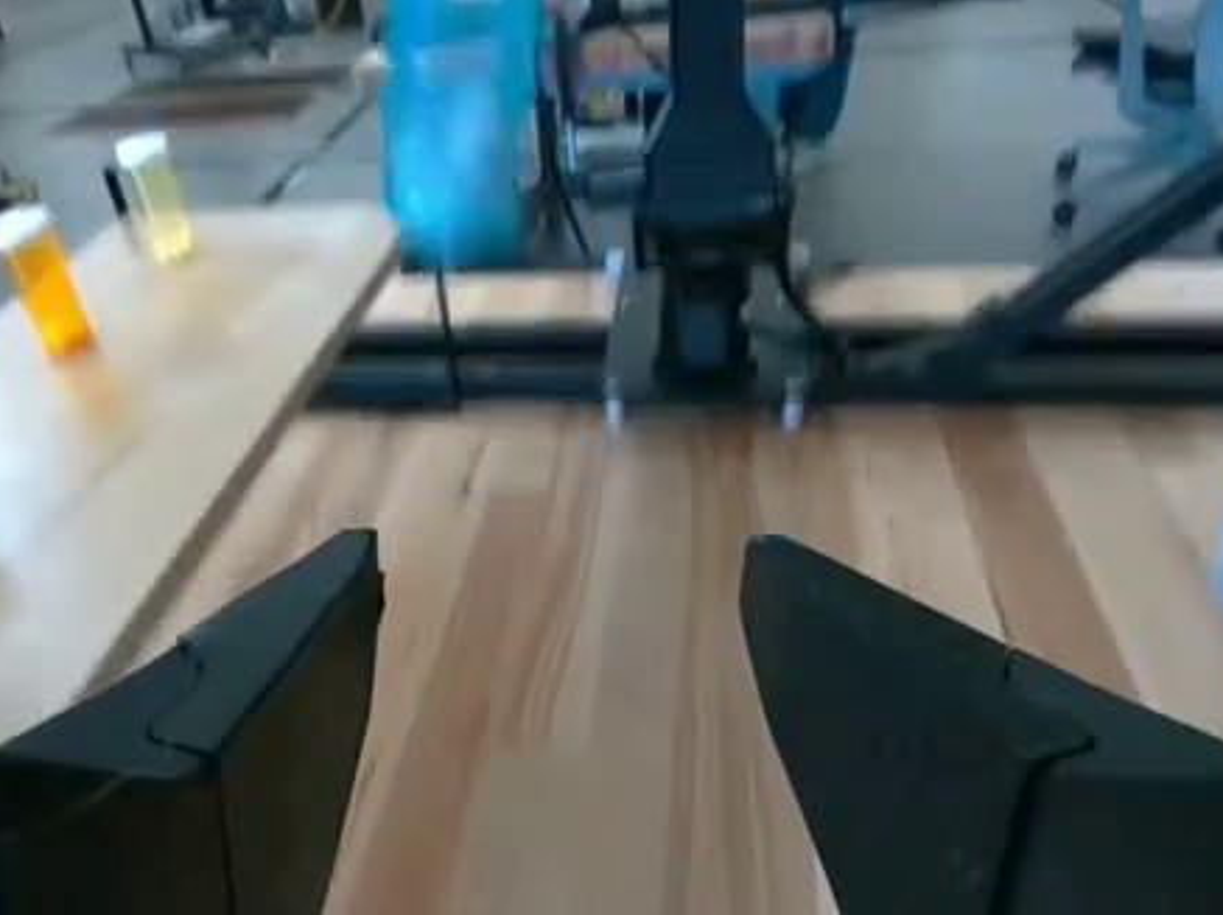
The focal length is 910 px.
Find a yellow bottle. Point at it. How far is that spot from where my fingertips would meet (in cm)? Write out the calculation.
Where the fingertips would meet: at (580, 577), depth ≈ 11.0 cm
Yellow bottle: at (20, 230), depth ≈ 38.3 cm
Ahead = object depth − fingertip depth = 38.3 − 11.0 = 27.3 cm
Right of the fingertips ≈ -21.2 cm
Down from the fingertips ≈ -9.9 cm
Total distance = √(ahead² + right² + down²) = √(27.3² + (-21.2)² + (-9.9)²) = 36.0 cm
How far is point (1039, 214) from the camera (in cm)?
254.8
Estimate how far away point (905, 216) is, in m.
2.646
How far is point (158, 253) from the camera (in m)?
0.492
